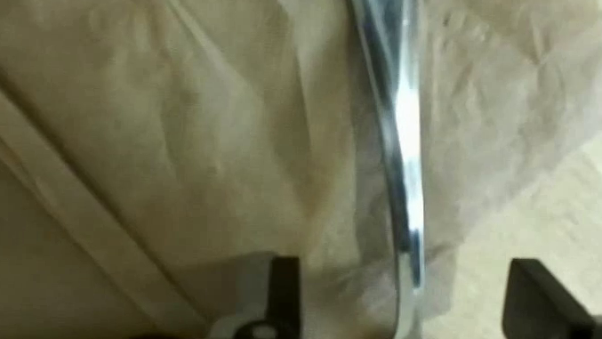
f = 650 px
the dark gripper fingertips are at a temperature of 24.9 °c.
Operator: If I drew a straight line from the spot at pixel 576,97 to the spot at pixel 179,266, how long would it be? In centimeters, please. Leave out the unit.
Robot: 11.4
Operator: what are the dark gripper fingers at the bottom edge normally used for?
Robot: grabbing and holding things
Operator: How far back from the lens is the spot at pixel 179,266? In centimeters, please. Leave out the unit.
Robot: 16.2
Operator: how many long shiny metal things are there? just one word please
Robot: one
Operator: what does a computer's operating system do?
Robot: it manages the hardware and lets other programs run on the computer.
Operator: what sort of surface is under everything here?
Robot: it's mostly wrinkled brown paper, with a paler surface showing at the right.
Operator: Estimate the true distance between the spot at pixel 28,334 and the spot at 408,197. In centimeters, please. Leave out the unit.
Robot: 10.2
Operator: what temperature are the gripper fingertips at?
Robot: 24.9 °c
